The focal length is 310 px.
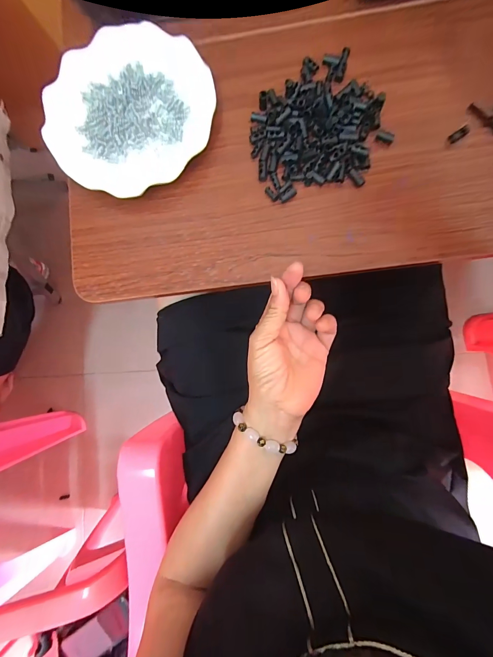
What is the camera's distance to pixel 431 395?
1.342ft

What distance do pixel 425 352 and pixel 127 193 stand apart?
1.339ft

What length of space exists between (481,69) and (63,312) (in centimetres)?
98.9

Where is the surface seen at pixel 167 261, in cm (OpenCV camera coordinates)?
(-8.6, -7.3, 34.1)

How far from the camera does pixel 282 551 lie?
0.232 metres

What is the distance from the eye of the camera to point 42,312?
0.872 metres

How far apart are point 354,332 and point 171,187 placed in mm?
283

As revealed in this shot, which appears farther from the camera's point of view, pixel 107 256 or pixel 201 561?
pixel 107 256

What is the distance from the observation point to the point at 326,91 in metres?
0.330

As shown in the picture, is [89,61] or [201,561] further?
[89,61]

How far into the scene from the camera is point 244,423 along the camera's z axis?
0.287 meters

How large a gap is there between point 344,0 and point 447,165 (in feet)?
0.699

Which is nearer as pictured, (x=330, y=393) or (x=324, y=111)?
(x=324, y=111)

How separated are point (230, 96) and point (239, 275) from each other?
0.195 metres

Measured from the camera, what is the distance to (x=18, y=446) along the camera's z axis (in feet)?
2.240

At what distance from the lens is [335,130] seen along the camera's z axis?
1.047 feet

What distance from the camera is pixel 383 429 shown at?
0.383 meters

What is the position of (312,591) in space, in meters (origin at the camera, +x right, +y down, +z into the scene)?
(0.043, 0.174, 0.207)

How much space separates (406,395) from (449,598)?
24.4cm

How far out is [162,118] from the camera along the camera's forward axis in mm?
343

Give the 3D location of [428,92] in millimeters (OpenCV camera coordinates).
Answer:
(191, -248, 329)
